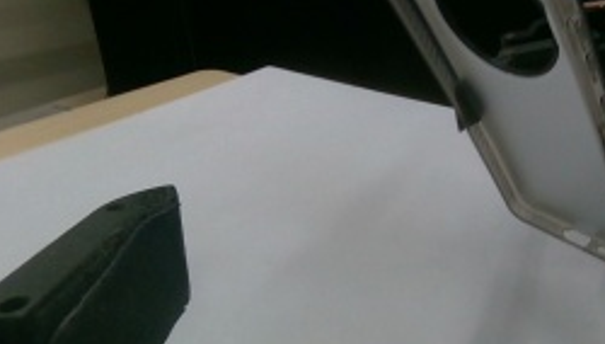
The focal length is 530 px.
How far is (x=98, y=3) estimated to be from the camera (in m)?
1.379

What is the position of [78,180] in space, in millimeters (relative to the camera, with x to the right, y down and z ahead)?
(-164, 6, 417)

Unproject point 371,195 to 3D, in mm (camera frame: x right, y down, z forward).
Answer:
(52, 17, 391)

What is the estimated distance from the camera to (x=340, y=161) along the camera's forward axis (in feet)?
1.444

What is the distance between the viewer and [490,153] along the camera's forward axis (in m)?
0.248

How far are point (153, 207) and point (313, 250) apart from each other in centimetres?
24.9

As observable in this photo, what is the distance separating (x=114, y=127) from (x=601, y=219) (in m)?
0.426

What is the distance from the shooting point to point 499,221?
356mm

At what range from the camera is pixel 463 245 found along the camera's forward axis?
33.1 cm

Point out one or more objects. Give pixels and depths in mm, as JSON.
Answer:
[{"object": "case", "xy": [523, 100], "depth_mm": 196}]

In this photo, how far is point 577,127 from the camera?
0.580 feet

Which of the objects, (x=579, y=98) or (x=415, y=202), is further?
(x=415, y=202)

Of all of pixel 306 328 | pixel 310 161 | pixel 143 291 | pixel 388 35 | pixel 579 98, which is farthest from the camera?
pixel 388 35

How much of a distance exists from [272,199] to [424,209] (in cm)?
11.0

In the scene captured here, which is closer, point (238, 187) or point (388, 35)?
point (238, 187)

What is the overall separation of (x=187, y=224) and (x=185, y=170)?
0.078 metres

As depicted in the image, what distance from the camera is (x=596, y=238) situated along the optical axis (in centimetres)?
22.6

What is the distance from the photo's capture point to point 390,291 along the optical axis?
29.3cm
